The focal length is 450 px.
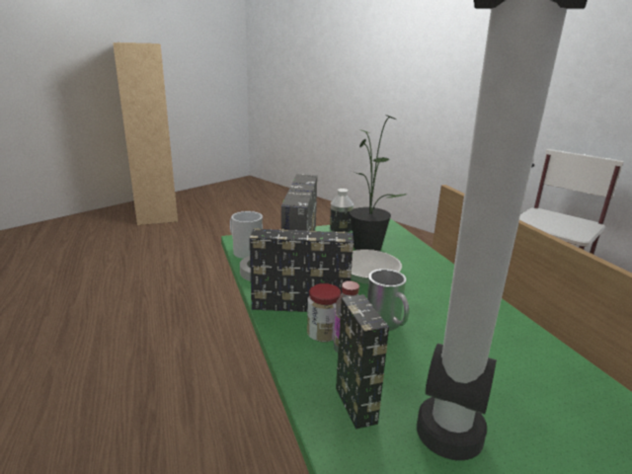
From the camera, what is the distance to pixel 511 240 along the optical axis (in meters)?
0.468

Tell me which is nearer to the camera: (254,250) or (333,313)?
(333,313)

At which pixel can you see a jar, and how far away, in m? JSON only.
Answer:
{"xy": [322, 312], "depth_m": 0.839}

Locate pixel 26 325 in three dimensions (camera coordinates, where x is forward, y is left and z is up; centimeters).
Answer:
(235.9, 152.8, -46.6)

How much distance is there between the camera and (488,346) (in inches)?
22.07

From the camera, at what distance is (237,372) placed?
6.792ft

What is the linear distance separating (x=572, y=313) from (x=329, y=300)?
2.162 feet

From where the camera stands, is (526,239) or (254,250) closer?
(254,250)

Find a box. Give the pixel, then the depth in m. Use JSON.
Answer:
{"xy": [360, 359], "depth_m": 0.626}

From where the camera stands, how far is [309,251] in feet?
2.986

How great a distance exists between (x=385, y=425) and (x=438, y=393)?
0.121 metres

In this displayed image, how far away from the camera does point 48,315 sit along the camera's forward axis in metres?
2.449

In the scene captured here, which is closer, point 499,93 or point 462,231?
point 499,93

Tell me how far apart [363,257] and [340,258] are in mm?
274

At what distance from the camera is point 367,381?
64.3cm

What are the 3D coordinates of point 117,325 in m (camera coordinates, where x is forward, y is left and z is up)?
(2.384, 1.060, -0.471)

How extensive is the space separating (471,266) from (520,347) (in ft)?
1.599

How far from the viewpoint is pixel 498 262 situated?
478 millimetres

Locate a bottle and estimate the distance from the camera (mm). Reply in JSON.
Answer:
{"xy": [341, 212], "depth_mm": 1322}

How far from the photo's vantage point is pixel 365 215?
1235mm
